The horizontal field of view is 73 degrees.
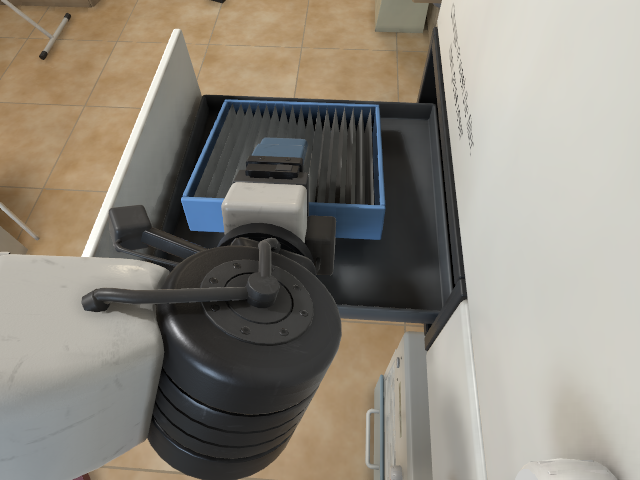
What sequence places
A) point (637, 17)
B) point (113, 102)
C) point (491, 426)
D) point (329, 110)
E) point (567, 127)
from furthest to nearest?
point (113, 102) → point (329, 110) → point (491, 426) → point (567, 127) → point (637, 17)

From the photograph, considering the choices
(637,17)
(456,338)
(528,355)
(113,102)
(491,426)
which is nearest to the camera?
(637,17)

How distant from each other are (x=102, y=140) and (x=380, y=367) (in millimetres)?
1584

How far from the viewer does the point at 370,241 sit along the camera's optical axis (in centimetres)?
45.0

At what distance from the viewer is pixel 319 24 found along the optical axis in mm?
2428

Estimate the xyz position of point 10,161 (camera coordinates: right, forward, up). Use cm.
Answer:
(-137.7, 193.5, 34.9)

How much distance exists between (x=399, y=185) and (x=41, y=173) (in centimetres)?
193.4

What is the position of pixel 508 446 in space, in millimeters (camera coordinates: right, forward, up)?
(90, 206, -98)

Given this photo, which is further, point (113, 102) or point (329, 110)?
point (113, 102)

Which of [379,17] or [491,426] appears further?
[379,17]

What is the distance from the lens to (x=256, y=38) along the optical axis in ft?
7.78

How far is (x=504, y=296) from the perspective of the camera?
0.22 meters

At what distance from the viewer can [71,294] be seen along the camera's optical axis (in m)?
0.18

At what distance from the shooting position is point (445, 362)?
1.090 ft

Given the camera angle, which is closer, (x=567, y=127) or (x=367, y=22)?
(x=567, y=127)

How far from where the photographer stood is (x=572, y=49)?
167 mm

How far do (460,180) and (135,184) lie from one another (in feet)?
0.91

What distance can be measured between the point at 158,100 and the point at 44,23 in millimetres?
2705

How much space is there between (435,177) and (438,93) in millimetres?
100

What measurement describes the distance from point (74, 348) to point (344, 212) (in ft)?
0.83

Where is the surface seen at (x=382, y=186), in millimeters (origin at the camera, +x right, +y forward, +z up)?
(57, 394, 49)

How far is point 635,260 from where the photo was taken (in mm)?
125

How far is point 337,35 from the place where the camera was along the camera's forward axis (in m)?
2.37
